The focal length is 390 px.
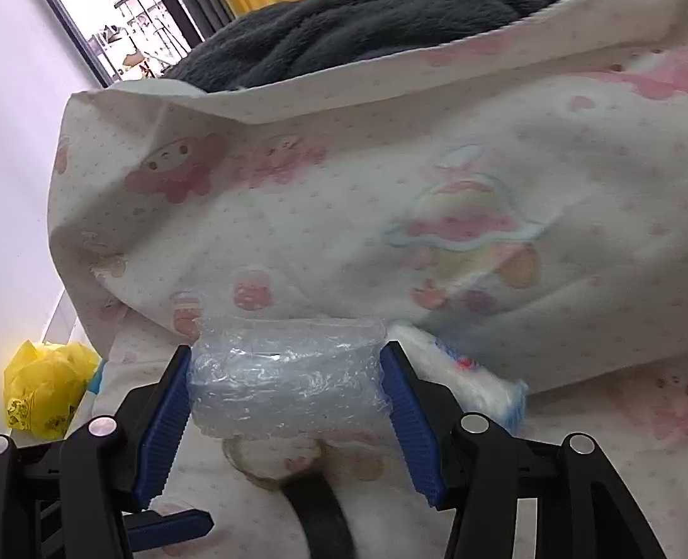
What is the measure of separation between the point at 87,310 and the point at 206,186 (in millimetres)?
193

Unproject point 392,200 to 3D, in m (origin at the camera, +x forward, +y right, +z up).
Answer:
(0.144, 0.019, 0.030)

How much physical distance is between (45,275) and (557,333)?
149.7 cm

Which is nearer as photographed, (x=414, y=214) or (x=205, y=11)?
(x=414, y=214)

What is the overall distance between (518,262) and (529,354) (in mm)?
37

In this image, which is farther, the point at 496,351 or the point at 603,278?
the point at 496,351

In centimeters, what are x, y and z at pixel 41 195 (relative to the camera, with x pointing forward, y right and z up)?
(114.9, -117.4, 31.4)

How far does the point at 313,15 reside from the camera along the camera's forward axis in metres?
0.217

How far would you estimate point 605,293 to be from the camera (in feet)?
0.341

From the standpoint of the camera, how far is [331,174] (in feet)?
0.556

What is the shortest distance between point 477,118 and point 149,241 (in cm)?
23.3

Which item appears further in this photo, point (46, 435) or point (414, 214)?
point (46, 435)

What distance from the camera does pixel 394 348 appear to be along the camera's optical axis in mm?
115

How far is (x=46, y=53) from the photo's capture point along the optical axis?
1250 mm

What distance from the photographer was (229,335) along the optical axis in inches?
4.77

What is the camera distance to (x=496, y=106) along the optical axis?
0.124m

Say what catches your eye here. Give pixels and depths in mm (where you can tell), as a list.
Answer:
- yellow bag [47, 388]: 766 mm
- bubble-wrap roll [286, 376]: 113 mm
- quilt [447, 177]: 133 mm
- bed [636, 454]

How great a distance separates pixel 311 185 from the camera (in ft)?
0.572
